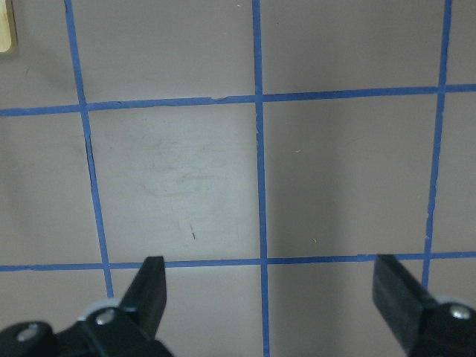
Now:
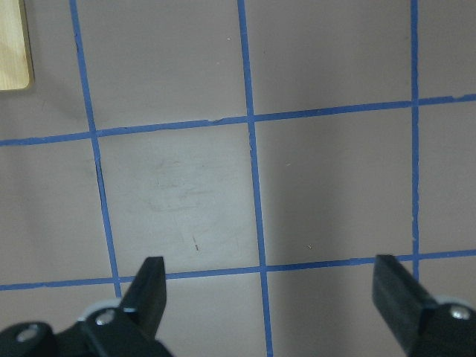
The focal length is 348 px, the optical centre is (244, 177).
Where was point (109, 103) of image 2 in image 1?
[101, 73]
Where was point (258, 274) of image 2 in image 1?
[258, 266]
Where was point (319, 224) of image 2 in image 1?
[327, 217]
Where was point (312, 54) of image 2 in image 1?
[332, 28]
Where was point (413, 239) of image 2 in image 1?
[426, 237]
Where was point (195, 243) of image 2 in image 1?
[193, 231]
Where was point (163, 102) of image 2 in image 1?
[162, 75]
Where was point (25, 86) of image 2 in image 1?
[7, 49]
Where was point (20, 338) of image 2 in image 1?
on the gripper
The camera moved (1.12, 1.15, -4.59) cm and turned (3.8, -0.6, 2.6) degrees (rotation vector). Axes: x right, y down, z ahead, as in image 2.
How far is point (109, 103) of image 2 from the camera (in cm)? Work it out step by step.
Same point in image 1: (101, 73)
Lens distortion: small
Corrected for the turn = (101, 73) rotated by (-3.8, 0.6, -2.6) degrees = (104, 104)
Shift in x = 104 - 109 = -5 px, too small to triangulate
Estimated depth ~ 51.7 cm
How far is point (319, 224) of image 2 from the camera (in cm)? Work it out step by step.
Same point in image 1: (327, 217)
Lens distortion: small
Corrected for the turn = (327, 217) rotated by (-3.8, 0.6, -2.6) degrees = (334, 237)
Shift in x = 334 - 319 = 15 px
Pixels from centre = 334 - 244 = 90 px
Depth = (focal length * move right - pixels from centre * move ahead) / shift = (348 * 1.12 - 90 * (-4.59)) / 15 = (389.76 - (-413.1)) / 15 = 802.86 / 15 = 53.5 cm
